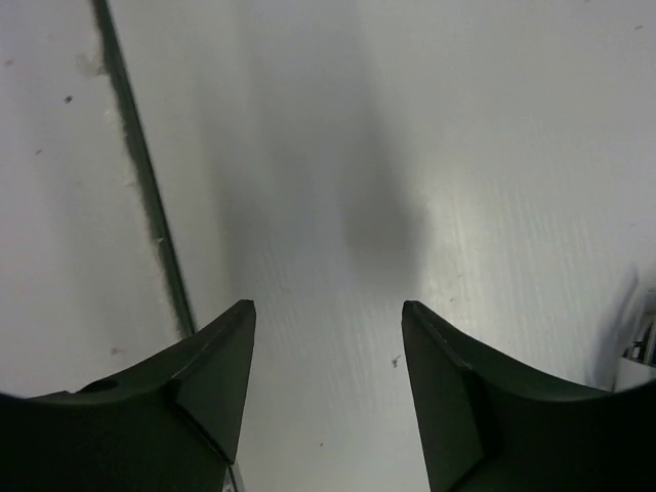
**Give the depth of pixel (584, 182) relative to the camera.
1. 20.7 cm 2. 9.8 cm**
1

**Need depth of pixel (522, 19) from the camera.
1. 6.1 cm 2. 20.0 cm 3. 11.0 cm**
2

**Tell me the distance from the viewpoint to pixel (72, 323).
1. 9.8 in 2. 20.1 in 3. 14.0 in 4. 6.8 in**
1

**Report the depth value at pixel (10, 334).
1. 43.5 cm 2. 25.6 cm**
2

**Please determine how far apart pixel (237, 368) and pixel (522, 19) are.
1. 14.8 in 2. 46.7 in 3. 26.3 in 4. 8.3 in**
4

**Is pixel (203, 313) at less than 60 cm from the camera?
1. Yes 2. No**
1

